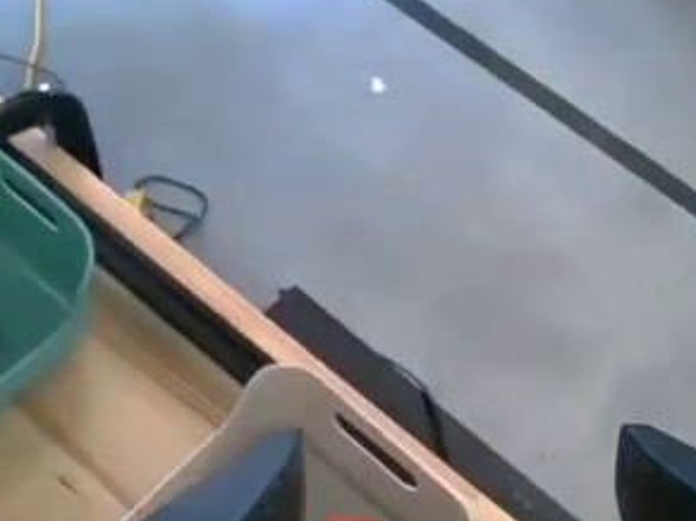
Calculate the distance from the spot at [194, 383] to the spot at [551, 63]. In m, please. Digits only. 1.78
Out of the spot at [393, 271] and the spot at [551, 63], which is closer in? spot at [393, 271]
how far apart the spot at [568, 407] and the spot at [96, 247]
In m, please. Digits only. 1.17
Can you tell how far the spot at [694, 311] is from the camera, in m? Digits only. 1.65
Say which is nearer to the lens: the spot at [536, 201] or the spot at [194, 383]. spot at [194, 383]
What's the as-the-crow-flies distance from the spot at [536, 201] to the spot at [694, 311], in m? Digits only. 0.42
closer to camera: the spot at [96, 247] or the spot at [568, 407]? spot at [96, 247]
